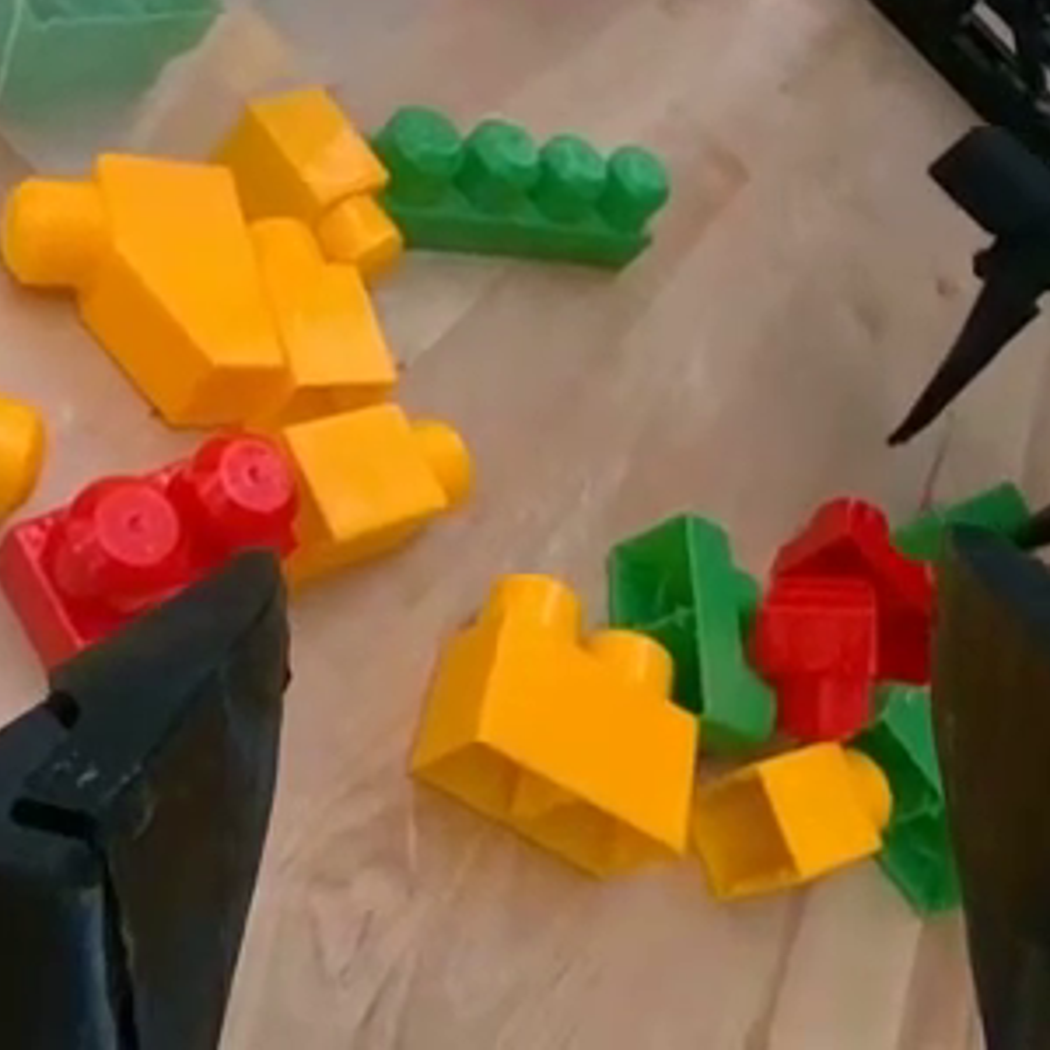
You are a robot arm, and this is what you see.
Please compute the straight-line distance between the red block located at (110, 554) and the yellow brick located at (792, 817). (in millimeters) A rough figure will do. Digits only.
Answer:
196
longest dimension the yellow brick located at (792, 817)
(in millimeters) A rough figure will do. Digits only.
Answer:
58
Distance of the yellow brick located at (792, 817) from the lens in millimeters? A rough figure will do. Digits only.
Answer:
305
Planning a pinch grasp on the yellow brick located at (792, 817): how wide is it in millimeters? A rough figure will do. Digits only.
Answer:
32
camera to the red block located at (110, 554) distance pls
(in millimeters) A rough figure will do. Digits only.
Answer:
238
